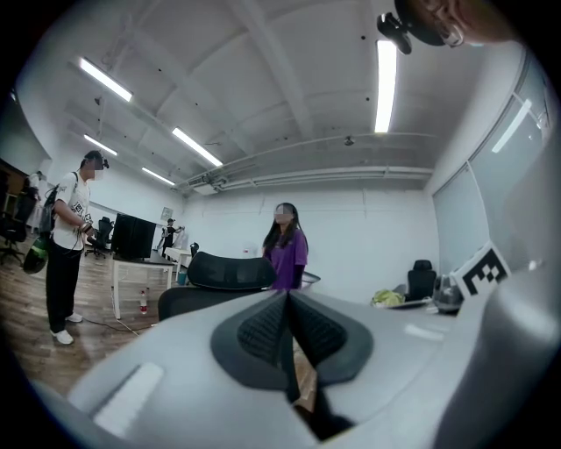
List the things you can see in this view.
I can see people, office chairs, desks, a monitor, a bottle, ceiling lights, a black-and-white marker and my gripper's jaws.
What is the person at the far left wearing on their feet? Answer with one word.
Shoes
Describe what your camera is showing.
A wide fisheye view past dark gripper jaws shows a white-walled office with a wooden floor, a woman in a purple top, a man in a white shirt standing on the left, and desks and chairs around them.
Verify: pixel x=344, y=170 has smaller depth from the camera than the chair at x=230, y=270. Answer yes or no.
No.
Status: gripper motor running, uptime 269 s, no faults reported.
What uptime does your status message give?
269 s
